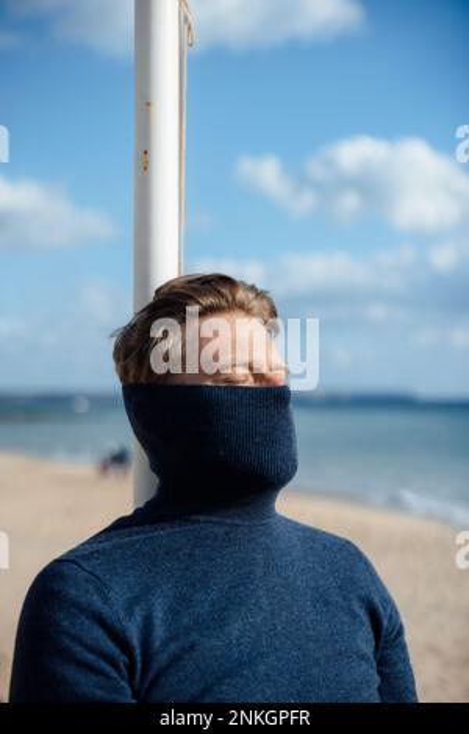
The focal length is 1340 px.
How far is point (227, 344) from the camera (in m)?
1.571
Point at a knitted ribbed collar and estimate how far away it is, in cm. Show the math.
Pixel: (214, 447)
Edge pixels: (128, 419), (294, 472)
Size in the image = √((294 − 128)² + (472 − 419)²) = 174 px
True size ≈ 20.0 cm
Depth = focal length × true size ÷ size in the image = 1340 × 20.0 ÷ 174 = 154.0 cm
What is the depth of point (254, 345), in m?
1.587
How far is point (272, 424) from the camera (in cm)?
155.3
